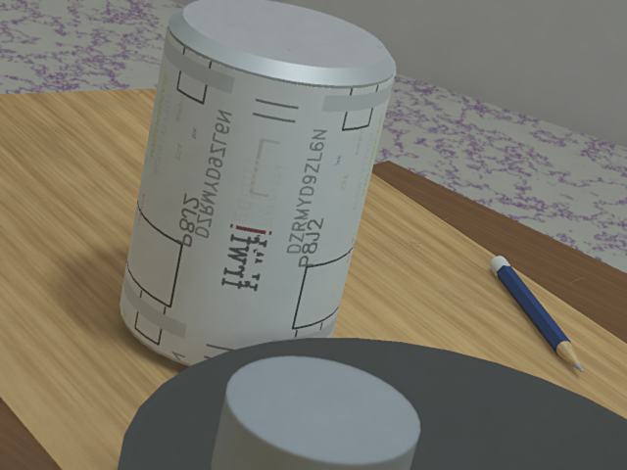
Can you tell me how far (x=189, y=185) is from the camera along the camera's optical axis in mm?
455

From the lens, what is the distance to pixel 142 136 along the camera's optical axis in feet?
2.172

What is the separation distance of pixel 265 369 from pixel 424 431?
23.6 centimetres

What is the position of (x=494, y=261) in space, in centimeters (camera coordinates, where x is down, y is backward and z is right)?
(1.1, -60.0, 7.4)

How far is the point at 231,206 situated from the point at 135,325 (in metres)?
0.061

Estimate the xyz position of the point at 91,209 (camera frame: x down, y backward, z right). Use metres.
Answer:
(-0.010, -0.580, -0.088)

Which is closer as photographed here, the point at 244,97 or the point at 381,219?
the point at 244,97

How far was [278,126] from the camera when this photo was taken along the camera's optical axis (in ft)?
1.444

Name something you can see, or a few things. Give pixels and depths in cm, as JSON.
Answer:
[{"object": "can", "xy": [252, 177], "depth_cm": 44.7}]

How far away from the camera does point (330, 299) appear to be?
48.3cm

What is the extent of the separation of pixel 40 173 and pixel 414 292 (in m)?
0.161

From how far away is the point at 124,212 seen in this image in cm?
58.3

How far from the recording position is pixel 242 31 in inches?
17.94

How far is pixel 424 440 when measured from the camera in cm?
45.6

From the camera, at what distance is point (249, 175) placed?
44.7 centimetres

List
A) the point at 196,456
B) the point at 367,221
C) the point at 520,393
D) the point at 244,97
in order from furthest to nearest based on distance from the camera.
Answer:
the point at 367,221
the point at 520,393
the point at 244,97
the point at 196,456

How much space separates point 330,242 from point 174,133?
60 mm

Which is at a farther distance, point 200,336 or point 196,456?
point 200,336
